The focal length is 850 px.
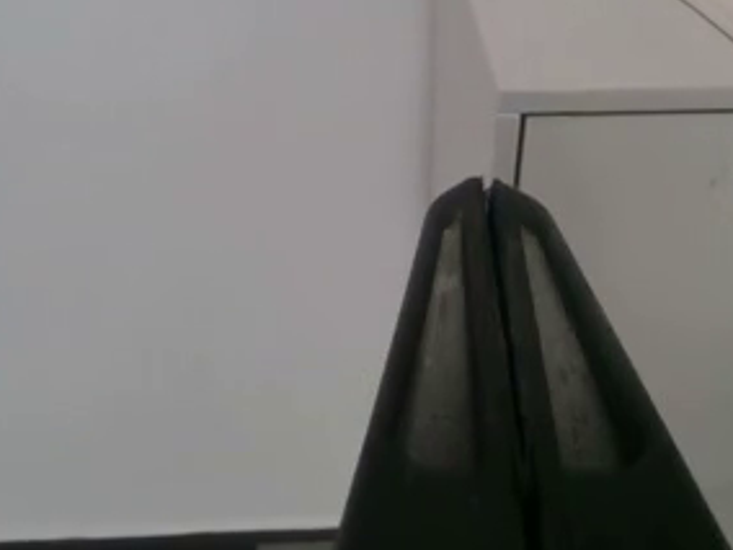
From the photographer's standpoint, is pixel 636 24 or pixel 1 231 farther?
pixel 1 231

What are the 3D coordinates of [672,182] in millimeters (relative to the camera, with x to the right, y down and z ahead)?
(113, -35, 304)

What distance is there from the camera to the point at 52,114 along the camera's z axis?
0.556 meters

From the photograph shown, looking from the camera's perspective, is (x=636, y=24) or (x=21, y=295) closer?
(x=636, y=24)

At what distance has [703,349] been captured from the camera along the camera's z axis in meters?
0.364

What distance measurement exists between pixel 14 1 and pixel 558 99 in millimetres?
375

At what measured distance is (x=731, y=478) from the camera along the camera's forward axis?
0.430 metres

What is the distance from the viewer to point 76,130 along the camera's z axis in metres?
0.565

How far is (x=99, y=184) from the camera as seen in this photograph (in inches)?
23.24

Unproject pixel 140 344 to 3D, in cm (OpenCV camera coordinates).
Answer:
(-18.0, 5.5, 68.3)

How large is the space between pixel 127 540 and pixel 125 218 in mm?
374

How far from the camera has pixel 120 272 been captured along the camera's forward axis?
25.07 inches

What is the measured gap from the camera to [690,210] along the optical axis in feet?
1.027

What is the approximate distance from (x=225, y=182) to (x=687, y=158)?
14.36 inches

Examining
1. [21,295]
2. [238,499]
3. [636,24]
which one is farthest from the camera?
[238,499]

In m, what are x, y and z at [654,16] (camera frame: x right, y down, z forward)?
(0.115, -0.104, 0.327)

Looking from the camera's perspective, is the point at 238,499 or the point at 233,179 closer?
the point at 233,179

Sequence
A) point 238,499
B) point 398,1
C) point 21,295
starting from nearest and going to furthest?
point 398,1
point 21,295
point 238,499

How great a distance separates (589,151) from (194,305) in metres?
0.429

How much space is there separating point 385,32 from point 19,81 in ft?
0.770

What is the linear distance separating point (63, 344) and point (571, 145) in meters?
0.508

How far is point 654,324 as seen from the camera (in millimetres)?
350

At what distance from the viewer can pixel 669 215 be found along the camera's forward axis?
313mm
